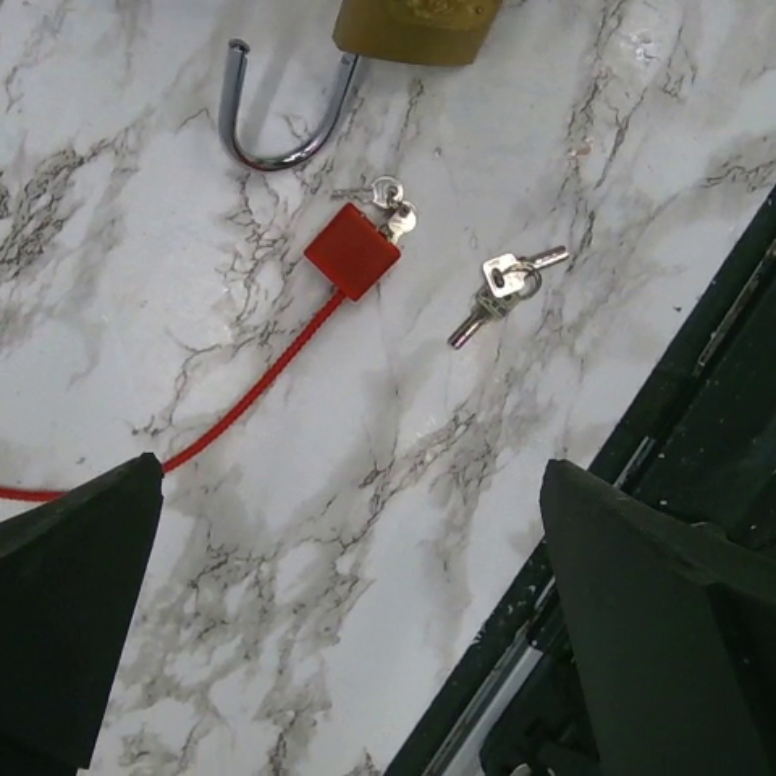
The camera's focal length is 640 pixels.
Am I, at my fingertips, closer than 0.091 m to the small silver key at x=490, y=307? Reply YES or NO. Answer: NO
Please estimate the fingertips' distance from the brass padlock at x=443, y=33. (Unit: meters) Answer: 0.200 m from the fingertips.
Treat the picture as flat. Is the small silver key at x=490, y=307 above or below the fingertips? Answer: The small silver key at x=490, y=307 appears above the fingertips in the picture.
